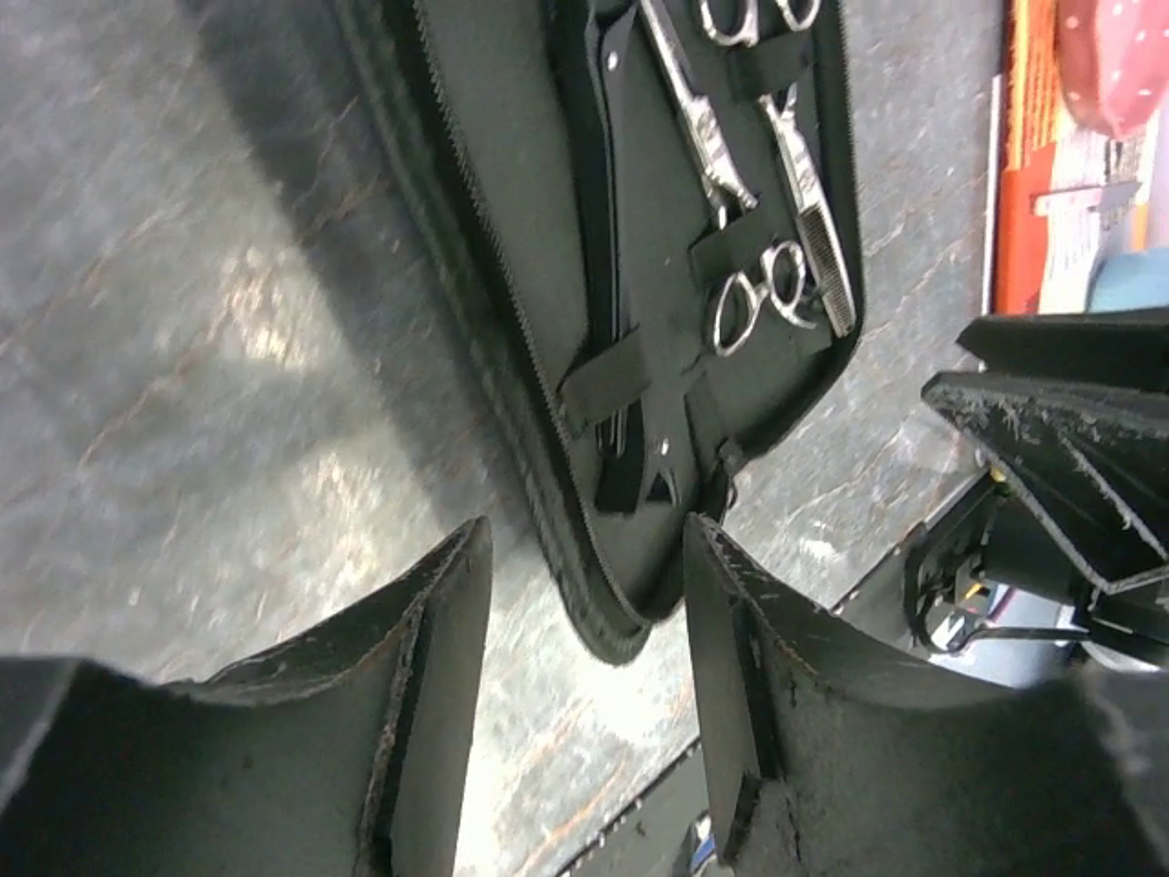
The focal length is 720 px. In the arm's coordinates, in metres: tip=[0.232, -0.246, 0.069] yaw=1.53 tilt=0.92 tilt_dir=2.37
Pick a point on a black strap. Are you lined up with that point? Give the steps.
Black strap: pixel (764, 68)
Spot straight below the gripper: (438, 468)
Error right in the image ≈ 0.119 m
Error up in the image ≈ 0.116 m
Image right, in the arm's axes = (cos(yaw), sin(yaw)) = (cos(1.53), sin(1.53)) = (0.041, 0.999)
Image up, in the arm's axes = (-sin(yaw), cos(yaw)) = (-0.999, 0.041)
Move = error right × image right + error up × image up = 0.119 × (0.041, 0.999) + 0.116 × (-0.999, 0.041) = (-0.111, 0.124) m
New position = tip + move = (0.232, -0.246) + (-0.111, 0.124) = (0.121, -0.122) m
Distance to move = √((-0.111)² + 0.124²) = 0.166 m
Lined up (within 0.02 m)? 0.166 ≥ 0.02, so no
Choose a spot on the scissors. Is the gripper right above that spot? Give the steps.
Scissors: pixel (724, 187)
Spot straight below the gripper: (438, 468)
Error right in the image ≈ 0.111 m
Error up in the image ≈ 0.079 m
Image right, in the arm's axes = (cos(yaw), sin(yaw)) = (cos(1.53), sin(1.53)) = (0.041, 0.999)
Image up, in the arm's axes = (-sin(yaw), cos(yaw)) = (-0.999, 0.041)
Move = error right × image right + error up × image up = 0.111 × (0.041, 0.999) + 0.079 × (-0.999, 0.041) = (-0.074, 0.114) m
New position = tip + move = (0.232, -0.246) + (-0.074, 0.114) = (0.158, -0.132) m
Distance to move = √((-0.074)² + 0.114²) = 0.136 m
Lined up (within 0.02 m)? 0.136 ≥ 0.02, so no
